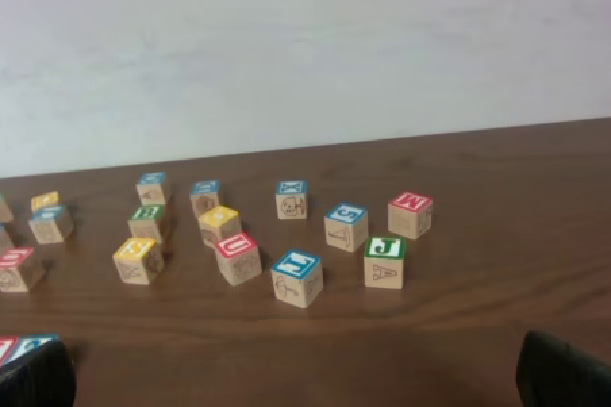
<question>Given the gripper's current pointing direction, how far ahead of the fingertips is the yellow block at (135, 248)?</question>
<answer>27.3 cm forward.</answer>
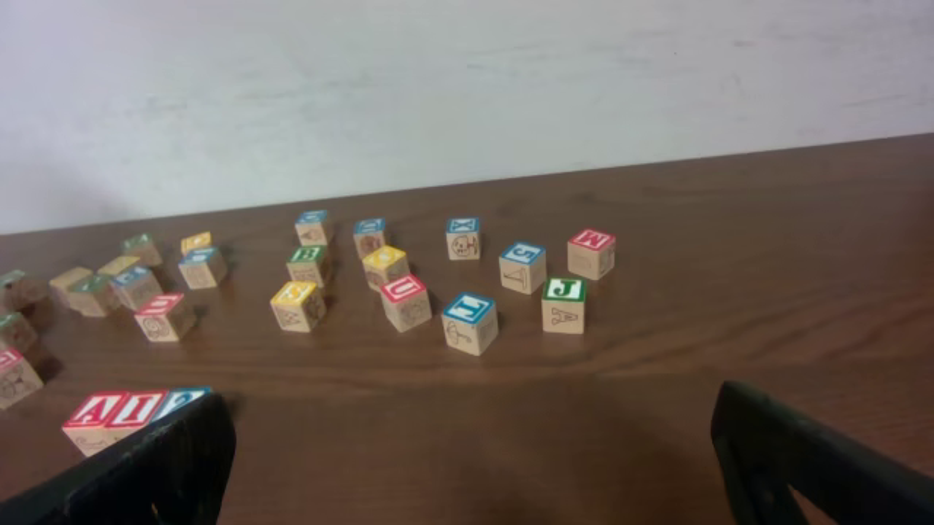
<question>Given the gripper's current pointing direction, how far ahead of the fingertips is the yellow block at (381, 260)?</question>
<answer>30.7 cm forward.</answer>
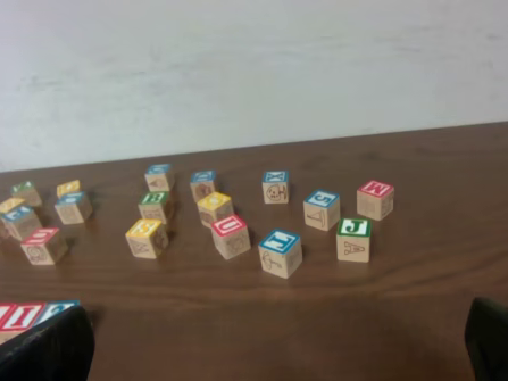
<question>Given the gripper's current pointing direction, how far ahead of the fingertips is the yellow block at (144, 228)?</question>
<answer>27.2 cm forward.</answer>
